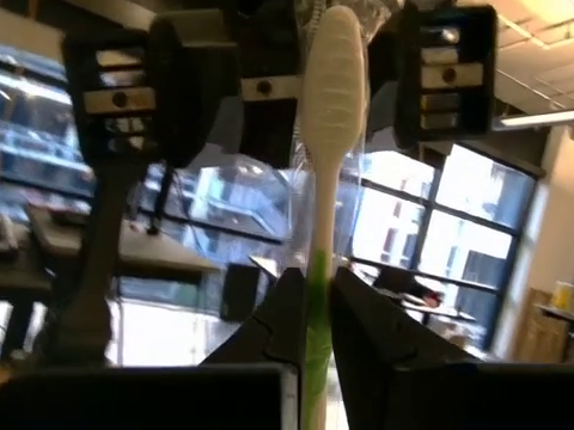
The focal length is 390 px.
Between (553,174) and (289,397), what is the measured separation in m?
5.40

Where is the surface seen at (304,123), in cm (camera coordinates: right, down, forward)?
(0.4, -2.4, 10.1)

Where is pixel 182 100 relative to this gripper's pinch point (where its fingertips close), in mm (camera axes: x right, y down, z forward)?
(-53, -66, 50)

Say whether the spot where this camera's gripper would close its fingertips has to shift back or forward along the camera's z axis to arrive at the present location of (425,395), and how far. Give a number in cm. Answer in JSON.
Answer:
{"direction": "back", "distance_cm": 6.3}

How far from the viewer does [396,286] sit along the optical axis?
111.22 inches

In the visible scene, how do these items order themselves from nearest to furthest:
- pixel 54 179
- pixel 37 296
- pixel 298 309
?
pixel 298 309
pixel 37 296
pixel 54 179

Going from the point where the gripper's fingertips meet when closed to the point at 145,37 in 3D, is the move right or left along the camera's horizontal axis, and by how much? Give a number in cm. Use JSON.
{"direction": "left", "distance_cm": 6.9}

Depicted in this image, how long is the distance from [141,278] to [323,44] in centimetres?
100.9

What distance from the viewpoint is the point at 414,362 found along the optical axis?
57 mm

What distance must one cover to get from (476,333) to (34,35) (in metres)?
5.30

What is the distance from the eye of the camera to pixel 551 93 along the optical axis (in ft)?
12.07

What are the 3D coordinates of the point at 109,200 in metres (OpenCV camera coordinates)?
(-0.228, -0.019, 0.494)

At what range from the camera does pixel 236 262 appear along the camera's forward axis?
354.7cm

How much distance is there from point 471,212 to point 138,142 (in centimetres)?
479.6

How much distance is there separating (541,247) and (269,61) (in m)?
5.27

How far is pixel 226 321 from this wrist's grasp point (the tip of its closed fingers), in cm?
348.4

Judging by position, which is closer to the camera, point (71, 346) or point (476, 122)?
point (476, 122)

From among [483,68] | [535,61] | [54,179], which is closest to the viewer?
[483,68]

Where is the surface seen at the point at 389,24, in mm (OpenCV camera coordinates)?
(42, -78, 157)

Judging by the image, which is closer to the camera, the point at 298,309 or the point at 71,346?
the point at 298,309

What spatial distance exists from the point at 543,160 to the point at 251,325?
17.948 ft

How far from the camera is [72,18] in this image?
280.5 cm

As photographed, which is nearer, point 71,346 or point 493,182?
point 71,346

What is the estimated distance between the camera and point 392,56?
6.32 inches

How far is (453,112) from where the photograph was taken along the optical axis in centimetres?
17.3

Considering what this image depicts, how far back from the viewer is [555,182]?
4.46 m

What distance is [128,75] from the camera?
0.17 m
